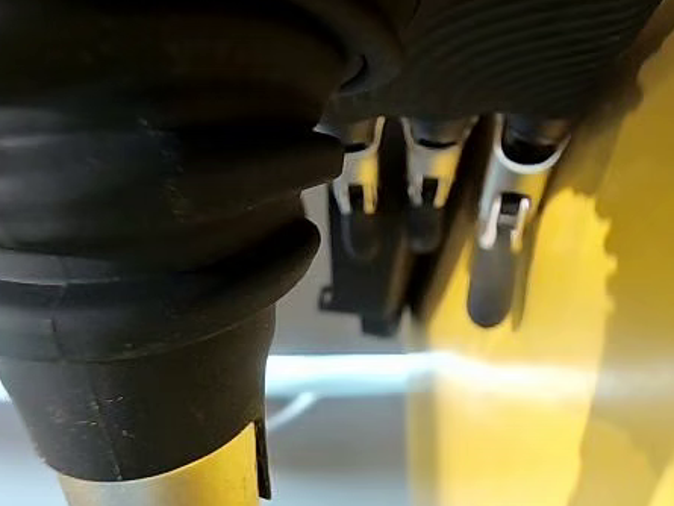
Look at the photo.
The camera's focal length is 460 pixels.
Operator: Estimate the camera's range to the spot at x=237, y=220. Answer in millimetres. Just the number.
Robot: 65
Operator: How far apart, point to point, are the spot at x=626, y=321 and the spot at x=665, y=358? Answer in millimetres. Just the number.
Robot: 14
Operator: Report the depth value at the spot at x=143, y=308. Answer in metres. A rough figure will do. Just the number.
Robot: 0.06
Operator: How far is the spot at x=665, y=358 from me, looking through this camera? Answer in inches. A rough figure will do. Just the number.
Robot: 3
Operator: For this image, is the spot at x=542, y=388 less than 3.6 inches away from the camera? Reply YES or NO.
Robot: NO
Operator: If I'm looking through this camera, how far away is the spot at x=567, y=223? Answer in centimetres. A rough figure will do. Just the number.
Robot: 14
